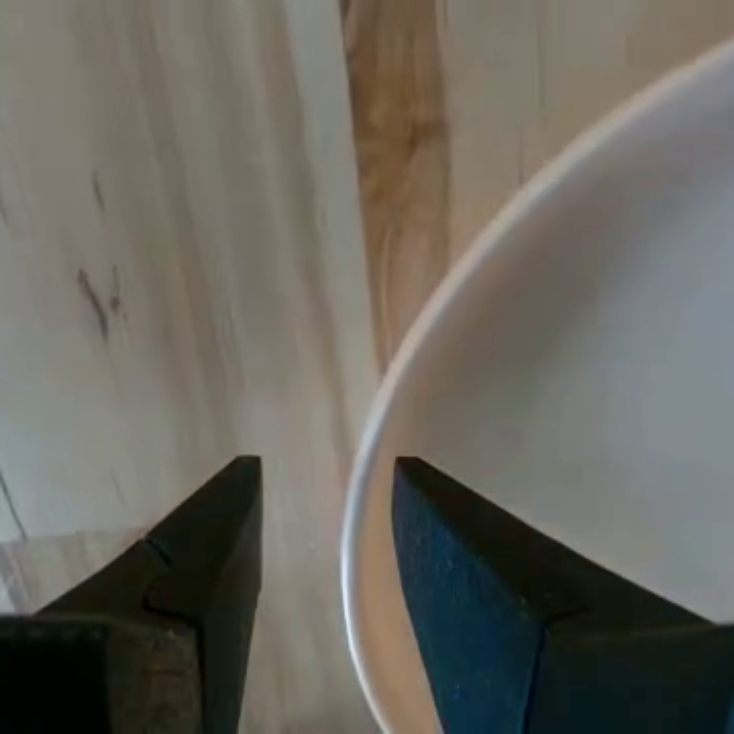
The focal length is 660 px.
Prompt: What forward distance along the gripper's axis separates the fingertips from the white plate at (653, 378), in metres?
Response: 0.020 metres along the approach axis.

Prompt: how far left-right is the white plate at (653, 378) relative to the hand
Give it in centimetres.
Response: Something like 6.1 centimetres right.

